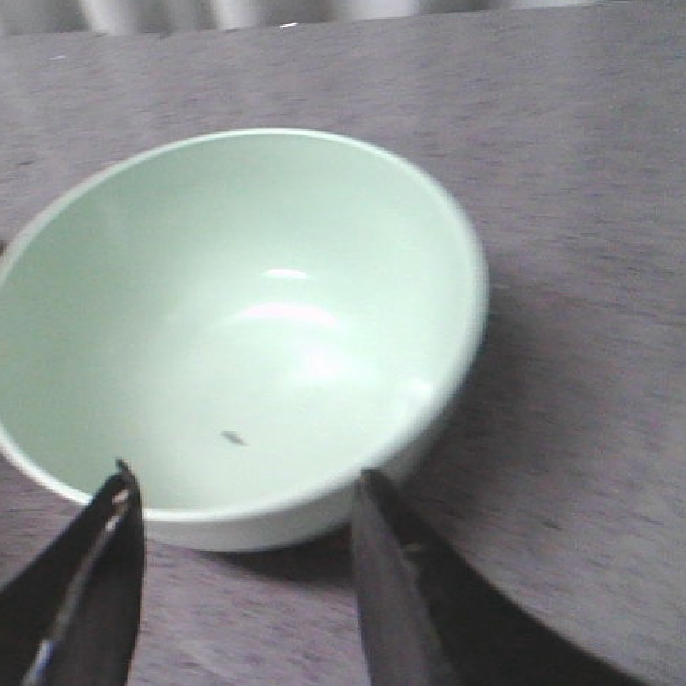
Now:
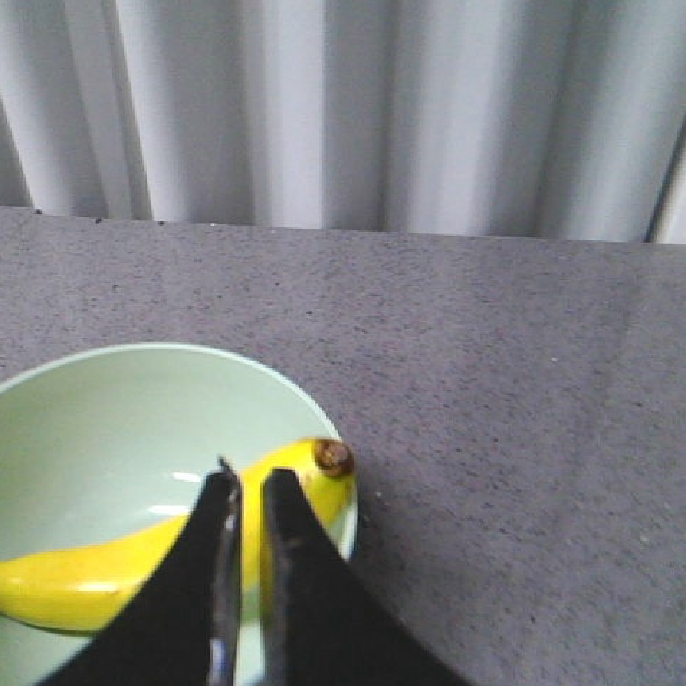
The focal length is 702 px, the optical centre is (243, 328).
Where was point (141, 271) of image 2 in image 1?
[217, 82]
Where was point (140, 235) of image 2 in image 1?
[210, 45]
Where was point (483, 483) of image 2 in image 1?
[618, 265]
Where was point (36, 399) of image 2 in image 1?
[128, 199]
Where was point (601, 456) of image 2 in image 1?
out of view
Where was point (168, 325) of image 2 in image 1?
hidden
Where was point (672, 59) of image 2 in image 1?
out of view
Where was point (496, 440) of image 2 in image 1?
[632, 220]
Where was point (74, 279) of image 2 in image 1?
[147, 98]
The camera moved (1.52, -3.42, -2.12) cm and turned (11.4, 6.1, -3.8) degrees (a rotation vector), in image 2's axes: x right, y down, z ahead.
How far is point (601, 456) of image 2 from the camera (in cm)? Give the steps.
In image 1: out of view, so can't triangulate
Depth by eye ≈ 40.8 cm
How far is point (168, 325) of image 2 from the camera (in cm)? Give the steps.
In image 1: hidden, so can't triangulate
Depth by eye ≈ 53.7 cm
